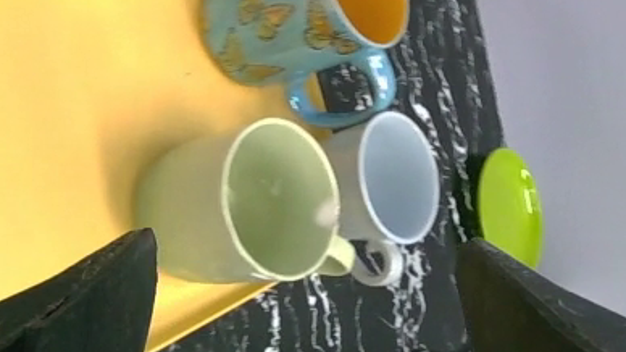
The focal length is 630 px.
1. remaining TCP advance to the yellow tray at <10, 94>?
6.1 inches
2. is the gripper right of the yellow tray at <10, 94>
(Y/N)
Y
